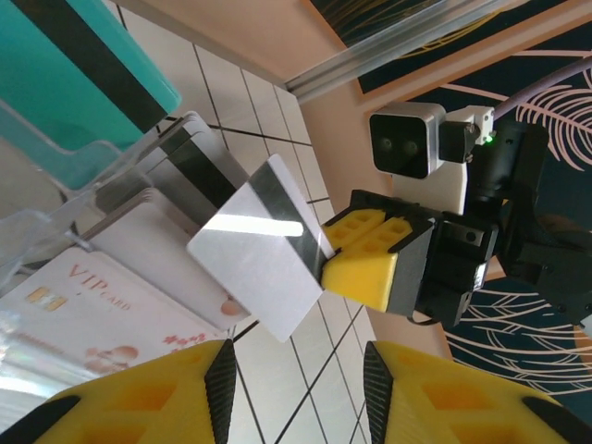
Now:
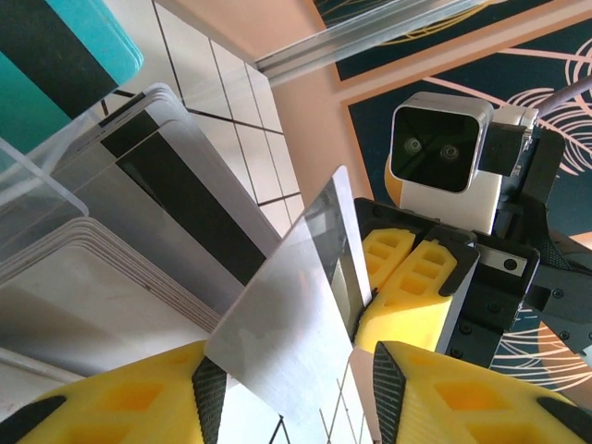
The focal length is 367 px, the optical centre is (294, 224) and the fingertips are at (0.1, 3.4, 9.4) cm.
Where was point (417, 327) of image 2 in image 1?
[369, 275]
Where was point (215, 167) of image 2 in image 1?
[224, 161]
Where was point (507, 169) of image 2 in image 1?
[461, 157]
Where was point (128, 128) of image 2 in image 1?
[174, 137]
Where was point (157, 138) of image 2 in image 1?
[190, 143]
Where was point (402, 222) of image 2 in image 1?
[384, 205]
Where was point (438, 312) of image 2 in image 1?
[386, 264]
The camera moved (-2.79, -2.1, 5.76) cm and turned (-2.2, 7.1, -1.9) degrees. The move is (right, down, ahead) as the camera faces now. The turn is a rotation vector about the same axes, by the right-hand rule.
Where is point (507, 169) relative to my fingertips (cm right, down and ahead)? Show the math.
Same point in image 1: (461, 157)
Lens distortion: small
Without the rotation = (461, 157) rotated by (2.2, -7.1, 1.9) degrees = (412, 150)
Disparity in x = 412 − 507 = -95 px
Pixels from centre = 412 − 294 = 118 px
Depth = (focal length × move right − pixels from centre × move ahead) / disparity = (367 × (-2.79) − 118 × 5.76) / (-95) = (-1023.93 − 679.68) / (-95) = -1703.61 / (-95) = 17.9 cm
Right of the camera = (x − centre x) × depth / focal length = (507 − 294) × 17.9 / 367 = 10.4 cm
Down from the camera = (y − centre y) × depth / focal length = (169 − 224) × 17.9 / 367 = -2.7 cm
From the fingertips = (right, down, depth) − fingertips = (10.4, -2.7, 17.9) − (0.1, 3.4, 9.4) = (10.3, -6.1, 8.5) cm
Is that point where the fingertips would close? no
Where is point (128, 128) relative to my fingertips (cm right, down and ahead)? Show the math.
Same point in image 1: (174, 137)
Lens distortion: small
Without the rotation = (174, 137) rotated by (2.2, -7.1, 1.9) degrees = (123, 112)
Disparity in y = 112 − 128 = -16 px
Pixels from centre = 112 − 224 = -112 px
Depth = (focal length × move down − pixels from centre × move ahead) / disparity = (367 × (-2.1) − (-112) × 5.76) / (-16) = (-770.7 − (-645.12)) / (-16) = -125.58 / (-16) = 7.8 cm
Right of the camera = (x − centre x) × depth / focal length = (128 − 294) × 7.8 / 367 = -3.5 cm
Down from the camera = (y − centre y) × depth / focal length = (128 − 224) × 7.8 / 367 = -2.0 cm
From the fingertips = (right, down, depth) − fingertips = (-3.5, -2.0, 7.8) − (0.1, 3.4, 9.4) = (-3.6, -5.4, -1.6) cm
Is that point where the fingertips would close? no
